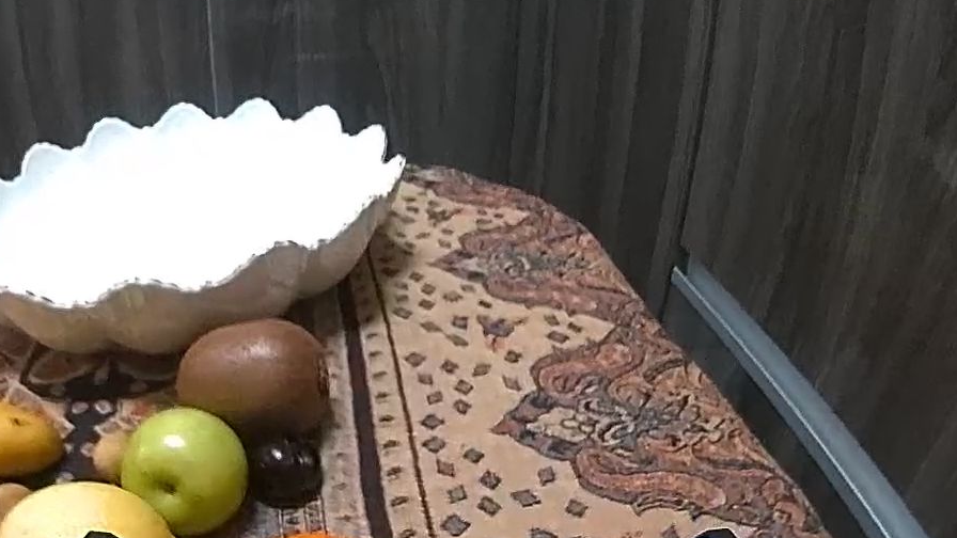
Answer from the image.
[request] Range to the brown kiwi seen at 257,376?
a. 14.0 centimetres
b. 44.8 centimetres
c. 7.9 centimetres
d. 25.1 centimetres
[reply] d. 25.1 centimetres
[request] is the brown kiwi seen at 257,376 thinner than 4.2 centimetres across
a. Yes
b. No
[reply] b. No
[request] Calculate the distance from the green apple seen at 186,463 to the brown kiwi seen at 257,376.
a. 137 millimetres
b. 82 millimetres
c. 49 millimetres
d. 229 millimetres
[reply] c. 49 millimetres
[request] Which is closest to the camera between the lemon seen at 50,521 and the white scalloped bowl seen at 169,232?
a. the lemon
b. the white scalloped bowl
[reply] a. the lemon
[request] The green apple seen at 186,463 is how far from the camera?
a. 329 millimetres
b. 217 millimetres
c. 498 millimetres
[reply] b. 217 millimetres
